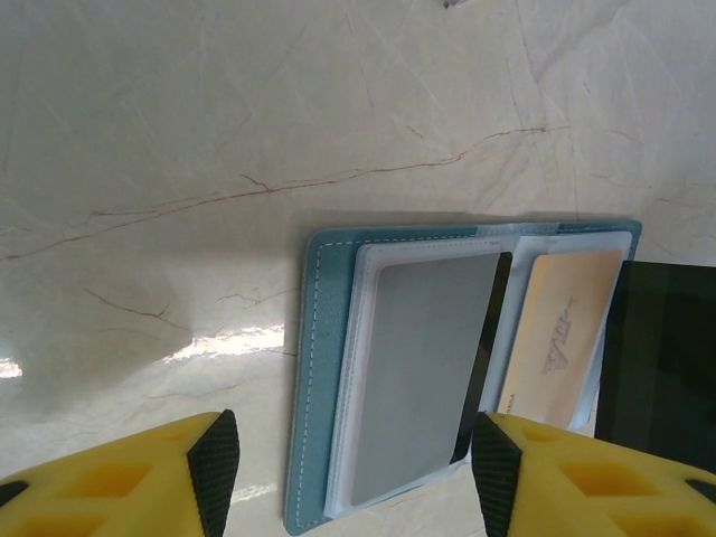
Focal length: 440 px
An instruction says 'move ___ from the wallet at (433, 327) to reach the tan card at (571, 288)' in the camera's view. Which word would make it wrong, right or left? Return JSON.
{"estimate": "left"}
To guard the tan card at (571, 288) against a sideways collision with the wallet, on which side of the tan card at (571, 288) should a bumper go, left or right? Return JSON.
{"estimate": "left"}
